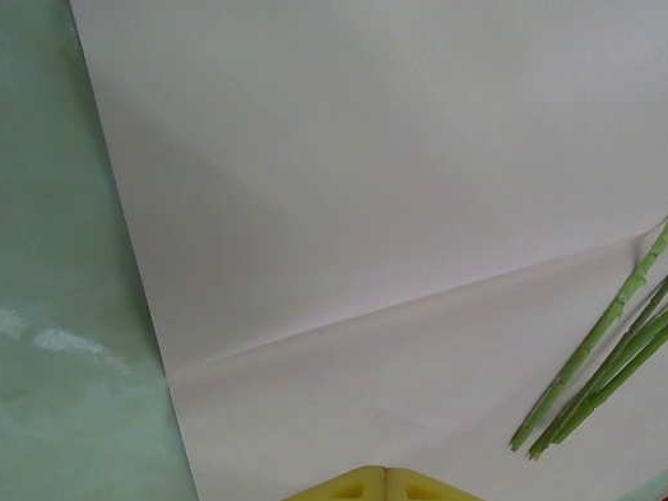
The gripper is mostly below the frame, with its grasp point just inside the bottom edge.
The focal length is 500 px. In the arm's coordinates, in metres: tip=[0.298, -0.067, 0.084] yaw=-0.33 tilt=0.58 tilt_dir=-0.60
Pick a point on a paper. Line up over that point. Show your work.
Paper: pixel (388, 200)
Spot straight below the gripper: (251, 308)
Offset right in the picture ~ 0.046 m
Offset up in the picture ~ 0.023 m
Picture right, in the arm's axes = (cos(yaw), sin(yaw)) = (cos(-0.33), sin(-0.33)) = (0.946, -0.324)
Picture up, in the arm's axes = (-sin(yaw), cos(yaw)) = (0.324, 0.946)
Move = offset right * picture right + offset up * picture up = 0.046 * (0.946, -0.324) + 0.023 * (0.324, 0.946) = (0.051, 0.007) m
Goal = tip + move = (0.298, -0.067) + (0.051, 0.007) = (0.349, -0.060) m
Distance to move = sqrt(0.051**2 + 0.007**2) = 0.051 m
Lined up to begin with (within 0.02 m)? 0.051 >= 0.02, so no
